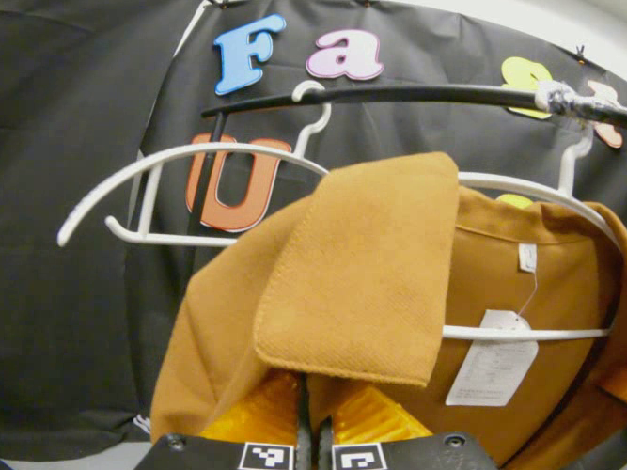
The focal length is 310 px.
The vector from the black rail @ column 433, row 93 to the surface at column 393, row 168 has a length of 12 cm.
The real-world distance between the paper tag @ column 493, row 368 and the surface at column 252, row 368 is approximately 13 cm.
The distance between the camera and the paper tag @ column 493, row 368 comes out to 13 cm.
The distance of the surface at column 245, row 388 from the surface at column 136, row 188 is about 88 cm.
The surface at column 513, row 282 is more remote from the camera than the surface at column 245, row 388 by 3 cm.
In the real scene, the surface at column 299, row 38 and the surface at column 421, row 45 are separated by 36 cm, point to point.
